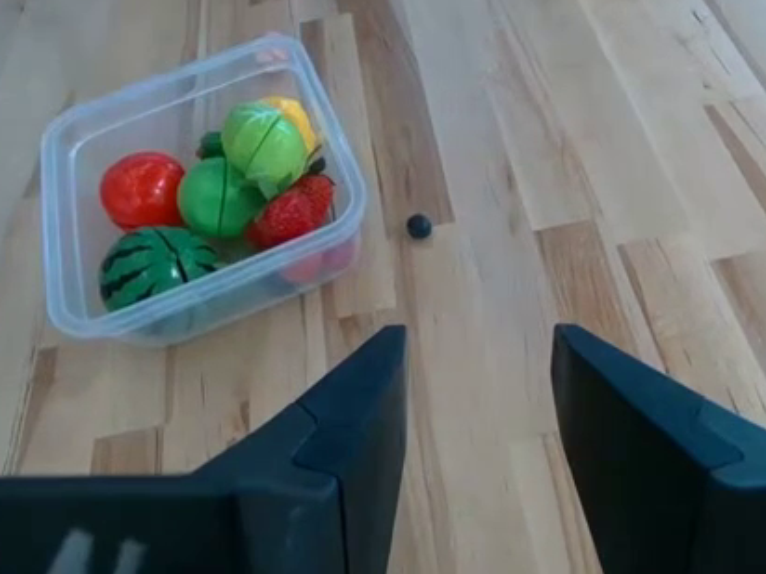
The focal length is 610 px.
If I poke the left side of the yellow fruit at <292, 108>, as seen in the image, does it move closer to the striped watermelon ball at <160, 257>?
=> no
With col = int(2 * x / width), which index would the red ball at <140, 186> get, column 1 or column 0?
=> column 0
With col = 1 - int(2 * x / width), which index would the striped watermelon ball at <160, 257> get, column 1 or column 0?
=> column 1
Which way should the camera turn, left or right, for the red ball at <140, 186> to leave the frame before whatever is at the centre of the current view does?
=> right
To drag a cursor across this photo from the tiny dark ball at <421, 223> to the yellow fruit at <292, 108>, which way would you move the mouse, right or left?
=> left
